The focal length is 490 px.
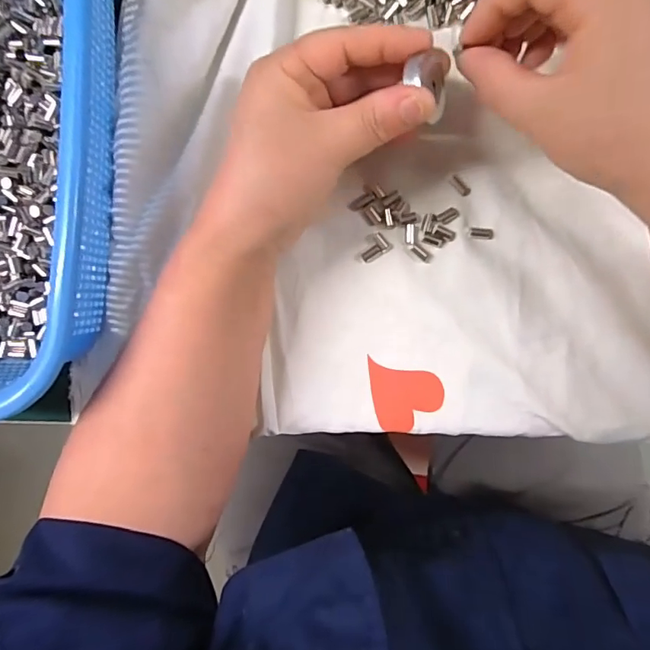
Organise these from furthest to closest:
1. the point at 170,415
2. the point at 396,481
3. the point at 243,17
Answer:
the point at 396,481, the point at 243,17, the point at 170,415

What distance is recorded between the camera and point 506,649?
219 mm

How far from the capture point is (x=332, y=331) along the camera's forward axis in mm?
289

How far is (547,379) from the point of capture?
0.922 ft

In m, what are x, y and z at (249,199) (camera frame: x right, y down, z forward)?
(-0.034, -0.056, 0.221)

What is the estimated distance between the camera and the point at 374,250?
0.923ft

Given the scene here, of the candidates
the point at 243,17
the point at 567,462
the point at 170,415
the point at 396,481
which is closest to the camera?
the point at 170,415

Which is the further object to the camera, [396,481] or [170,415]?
[396,481]

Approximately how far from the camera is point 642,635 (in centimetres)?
18.9

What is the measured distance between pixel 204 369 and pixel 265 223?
0.077 m

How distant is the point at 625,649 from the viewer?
0.618 feet

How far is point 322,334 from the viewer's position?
0.950ft

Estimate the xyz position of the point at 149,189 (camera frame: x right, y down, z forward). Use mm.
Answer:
(-97, -75, 271)

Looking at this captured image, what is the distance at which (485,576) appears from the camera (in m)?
0.253

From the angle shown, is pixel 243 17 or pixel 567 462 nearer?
pixel 243 17

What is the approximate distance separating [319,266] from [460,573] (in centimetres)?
18.3

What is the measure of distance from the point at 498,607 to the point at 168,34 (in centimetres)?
32.5

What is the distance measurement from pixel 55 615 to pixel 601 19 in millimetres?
325

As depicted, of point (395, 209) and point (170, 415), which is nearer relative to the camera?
point (170, 415)

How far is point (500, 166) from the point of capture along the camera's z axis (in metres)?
0.273

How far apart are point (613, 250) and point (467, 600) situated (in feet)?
0.657

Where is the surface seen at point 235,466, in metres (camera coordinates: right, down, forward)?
(-0.050, 0.078, 0.273)

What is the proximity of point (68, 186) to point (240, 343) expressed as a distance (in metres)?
0.105
